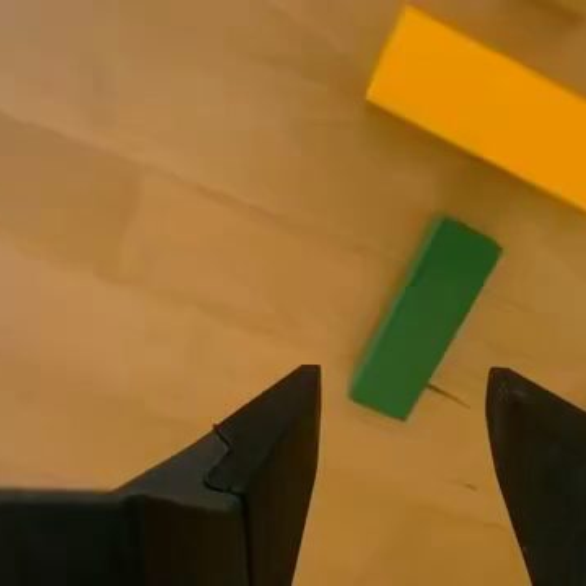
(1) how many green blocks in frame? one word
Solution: One
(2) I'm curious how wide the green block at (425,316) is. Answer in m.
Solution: 0.027m.
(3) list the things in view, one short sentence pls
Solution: A green block, a yellow-orange block, two black gripper fingers and a wooden surface.
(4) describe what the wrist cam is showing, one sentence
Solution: A dark two-fingered gripper is over a light wooden surface, with a green block near the fingers and part of a yellow-orange block at the upper right.
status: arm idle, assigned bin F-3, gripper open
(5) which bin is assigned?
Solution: Bin F-3
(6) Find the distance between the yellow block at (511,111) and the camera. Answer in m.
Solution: 0.181m.
